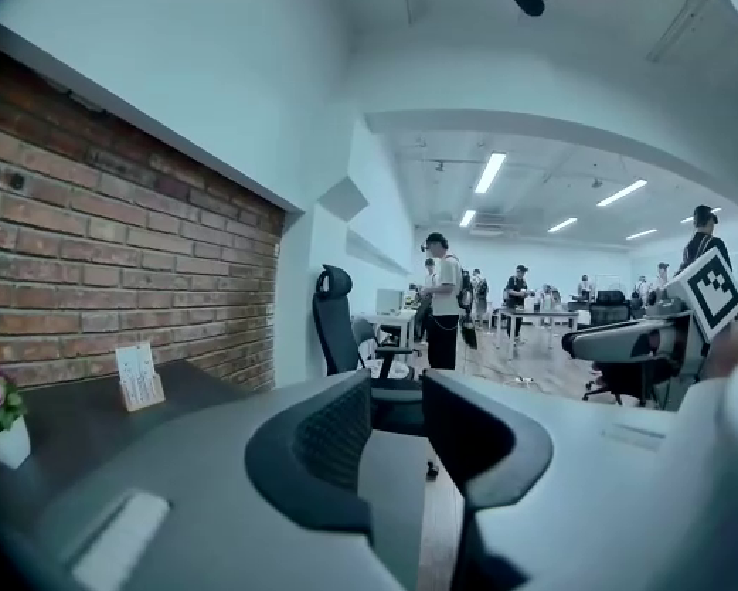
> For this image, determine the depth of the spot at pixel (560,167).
Close to 209.6 centimetres.
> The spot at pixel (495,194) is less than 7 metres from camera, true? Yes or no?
Yes.
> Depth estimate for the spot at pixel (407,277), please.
The depth is 470.1 centimetres.
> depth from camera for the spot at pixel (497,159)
That's 204.3 centimetres.
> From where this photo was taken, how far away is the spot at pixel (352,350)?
Its depth is about 120.7 centimetres.
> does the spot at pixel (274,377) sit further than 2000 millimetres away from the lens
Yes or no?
No.
